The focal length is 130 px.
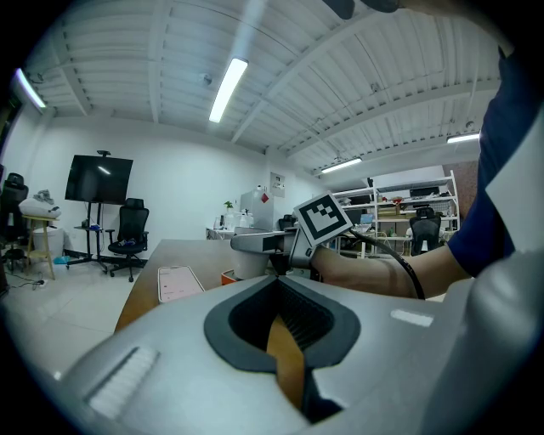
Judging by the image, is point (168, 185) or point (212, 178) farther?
point (212, 178)

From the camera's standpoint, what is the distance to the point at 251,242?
7.71 inches

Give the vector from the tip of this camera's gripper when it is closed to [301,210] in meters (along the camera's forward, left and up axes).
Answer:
(0.079, -0.034, 0.060)

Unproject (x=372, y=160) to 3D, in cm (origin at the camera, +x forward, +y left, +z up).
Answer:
(321.6, -306.5, 169.2)

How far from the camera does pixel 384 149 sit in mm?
2650

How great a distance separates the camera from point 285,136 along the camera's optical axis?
2819 millimetres

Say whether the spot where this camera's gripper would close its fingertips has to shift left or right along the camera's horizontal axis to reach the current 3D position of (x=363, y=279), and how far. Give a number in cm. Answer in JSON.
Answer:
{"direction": "right", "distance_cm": 11.8}

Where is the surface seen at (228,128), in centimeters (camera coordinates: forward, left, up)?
(248.6, 101.7, 193.8)

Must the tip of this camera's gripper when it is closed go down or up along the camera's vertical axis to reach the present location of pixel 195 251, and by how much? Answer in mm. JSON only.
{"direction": "down", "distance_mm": 107}

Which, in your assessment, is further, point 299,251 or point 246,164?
point 246,164

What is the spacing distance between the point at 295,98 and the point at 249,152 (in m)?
1.667

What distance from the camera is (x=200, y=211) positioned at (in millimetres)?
2292

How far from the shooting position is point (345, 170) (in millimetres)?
3906

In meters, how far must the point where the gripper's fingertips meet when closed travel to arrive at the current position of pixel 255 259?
0.121

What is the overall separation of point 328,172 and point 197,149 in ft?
13.647

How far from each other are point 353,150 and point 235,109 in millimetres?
3146

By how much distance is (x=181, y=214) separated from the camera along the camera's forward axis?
208.5 centimetres

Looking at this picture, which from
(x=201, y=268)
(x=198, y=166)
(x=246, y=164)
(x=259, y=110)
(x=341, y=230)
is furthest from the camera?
(x=246, y=164)

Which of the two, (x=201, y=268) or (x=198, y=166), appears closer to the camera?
(x=201, y=268)

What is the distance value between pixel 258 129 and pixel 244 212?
6.994 ft

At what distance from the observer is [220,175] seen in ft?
8.387

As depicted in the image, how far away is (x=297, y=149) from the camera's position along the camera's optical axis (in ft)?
10.421

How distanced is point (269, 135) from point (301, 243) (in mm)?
3270

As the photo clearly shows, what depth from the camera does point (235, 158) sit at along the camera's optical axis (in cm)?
278.2

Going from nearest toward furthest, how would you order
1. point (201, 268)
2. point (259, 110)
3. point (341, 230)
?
point (341, 230), point (201, 268), point (259, 110)

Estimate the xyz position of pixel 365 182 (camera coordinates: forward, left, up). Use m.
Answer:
(3.660, -3.025, 1.077)

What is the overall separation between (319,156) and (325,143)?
0.850 metres
